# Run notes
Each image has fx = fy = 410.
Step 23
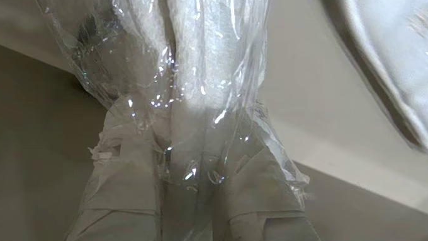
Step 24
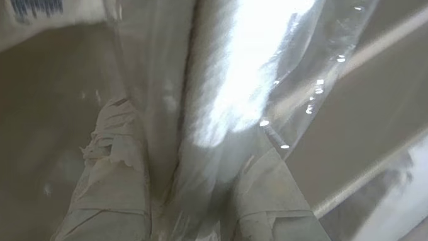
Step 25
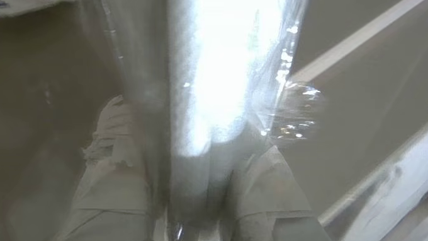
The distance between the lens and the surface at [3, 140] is 0.175 m.
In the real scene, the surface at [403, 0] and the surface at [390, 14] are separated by 0.013 m, point to point.
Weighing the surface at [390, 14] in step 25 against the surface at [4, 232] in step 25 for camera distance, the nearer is the surface at [4, 232] in step 25.
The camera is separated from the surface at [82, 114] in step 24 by 0.254 m.
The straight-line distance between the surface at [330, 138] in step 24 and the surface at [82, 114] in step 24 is 0.150 m.
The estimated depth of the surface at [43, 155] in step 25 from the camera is 0.172 m.
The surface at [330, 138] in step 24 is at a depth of 0.244 m.
